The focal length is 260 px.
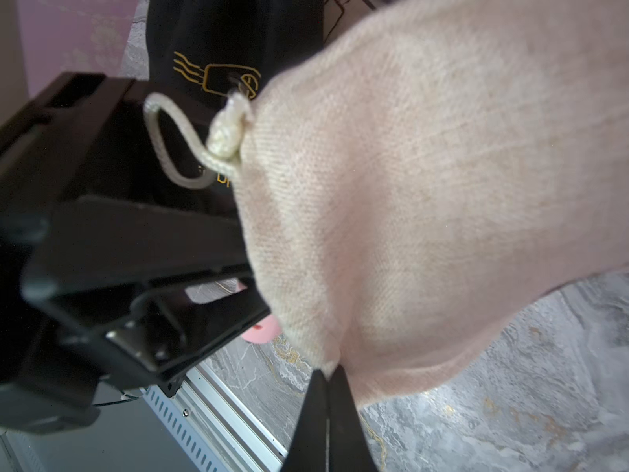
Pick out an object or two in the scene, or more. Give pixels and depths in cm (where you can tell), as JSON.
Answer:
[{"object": "knotted white cord", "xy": [228, 135]}, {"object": "beige drawstring pouch", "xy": [416, 184], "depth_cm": 6.4}, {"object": "hair dryer", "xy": [261, 331]}]

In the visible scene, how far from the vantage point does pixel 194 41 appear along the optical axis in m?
0.189

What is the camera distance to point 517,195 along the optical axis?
58 mm

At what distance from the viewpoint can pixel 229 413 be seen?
0.360 m

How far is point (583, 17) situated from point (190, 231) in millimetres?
95

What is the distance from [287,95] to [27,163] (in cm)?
6.6

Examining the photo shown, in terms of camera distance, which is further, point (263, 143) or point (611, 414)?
point (611, 414)

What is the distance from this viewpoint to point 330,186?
6.3 cm

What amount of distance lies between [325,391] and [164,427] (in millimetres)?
467

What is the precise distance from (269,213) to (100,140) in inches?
2.10

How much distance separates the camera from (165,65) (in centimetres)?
20.2

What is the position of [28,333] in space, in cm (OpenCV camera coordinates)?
(-6.5, 2.1, 6.3)

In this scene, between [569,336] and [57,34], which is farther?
[57,34]

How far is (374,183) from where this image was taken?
0.217 feet

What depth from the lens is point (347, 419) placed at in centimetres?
6.9

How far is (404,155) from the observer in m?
0.062

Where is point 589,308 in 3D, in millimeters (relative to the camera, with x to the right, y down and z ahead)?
(214, 52, 197)

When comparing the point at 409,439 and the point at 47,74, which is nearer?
the point at 409,439
